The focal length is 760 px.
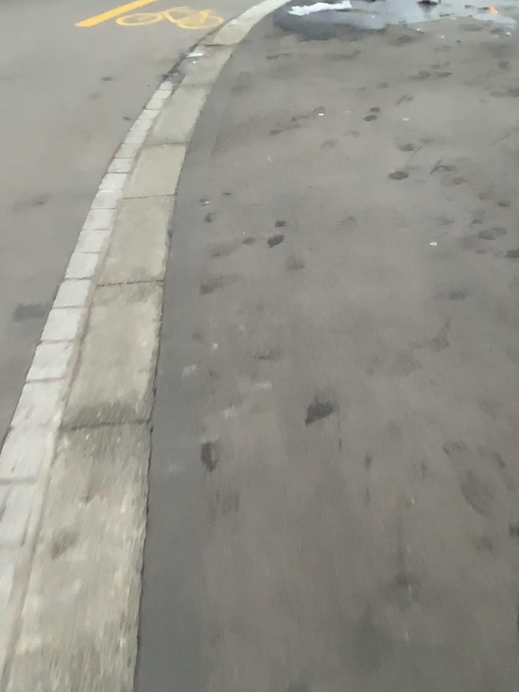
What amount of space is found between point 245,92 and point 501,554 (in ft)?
12.2

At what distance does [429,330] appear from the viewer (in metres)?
2.41

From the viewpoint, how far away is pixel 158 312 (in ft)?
8.36

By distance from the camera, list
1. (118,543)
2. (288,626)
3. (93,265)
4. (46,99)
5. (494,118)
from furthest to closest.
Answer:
(46,99) → (494,118) → (93,265) → (118,543) → (288,626)

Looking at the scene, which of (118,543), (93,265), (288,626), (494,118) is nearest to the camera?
(288,626)

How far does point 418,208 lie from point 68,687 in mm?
2384

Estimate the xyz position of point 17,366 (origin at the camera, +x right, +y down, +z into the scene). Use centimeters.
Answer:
(-76, 7, 236)

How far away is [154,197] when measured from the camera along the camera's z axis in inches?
133

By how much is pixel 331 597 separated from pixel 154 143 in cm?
300

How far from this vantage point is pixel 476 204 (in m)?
3.23

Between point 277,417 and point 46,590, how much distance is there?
2.47ft

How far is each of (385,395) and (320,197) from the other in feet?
4.68

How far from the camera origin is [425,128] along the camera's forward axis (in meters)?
4.07

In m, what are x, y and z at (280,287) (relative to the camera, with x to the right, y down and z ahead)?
(0.08, -0.20, 2.66)

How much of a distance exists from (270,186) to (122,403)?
1642mm

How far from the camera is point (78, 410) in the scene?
2.14 meters

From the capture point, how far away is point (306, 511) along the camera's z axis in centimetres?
179

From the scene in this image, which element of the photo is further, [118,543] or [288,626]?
[118,543]

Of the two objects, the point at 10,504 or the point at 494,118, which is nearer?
the point at 10,504

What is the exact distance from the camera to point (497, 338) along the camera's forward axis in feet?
7.78

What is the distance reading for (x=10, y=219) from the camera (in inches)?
129

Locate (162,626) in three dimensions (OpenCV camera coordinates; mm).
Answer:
(-196, 562, 1538)

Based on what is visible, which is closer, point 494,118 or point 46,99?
point 494,118
